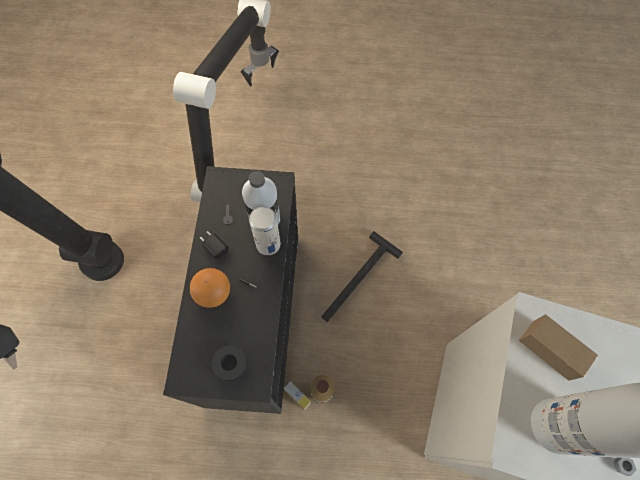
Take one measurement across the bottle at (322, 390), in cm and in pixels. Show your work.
Actual size ≈ 6.9 cm
Edges: (322, 375), (322, 403)
Size in the image = 403 - 375 = 28 px
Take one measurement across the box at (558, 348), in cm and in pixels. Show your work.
Actual size ≈ 6.5 cm
Edges: (547, 363), (570, 333)
Size in the image = √((570 - 547)² + (363 - 333)²) = 38 px
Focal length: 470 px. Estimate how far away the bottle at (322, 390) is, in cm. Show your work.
Depth = focal length × actual size / size in the image = 470 × 6.9 / 28 = 115.8 cm
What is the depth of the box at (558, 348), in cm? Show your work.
Depth = focal length × actual size / size in the image = 470 × 6.5 / 38 = 80.4 cm
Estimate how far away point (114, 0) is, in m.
1.844
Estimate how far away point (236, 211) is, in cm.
106.4
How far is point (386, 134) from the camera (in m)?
1.616
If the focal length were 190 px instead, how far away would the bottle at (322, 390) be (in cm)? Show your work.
Depth = focal length × actual size / size in the image = 190 × 6.9 / 28 = 46.8 cm
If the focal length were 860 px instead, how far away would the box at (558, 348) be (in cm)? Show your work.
Depth = focal length × actual size / size in the image = 860 × 6.5 / 38 = 147.1 cm
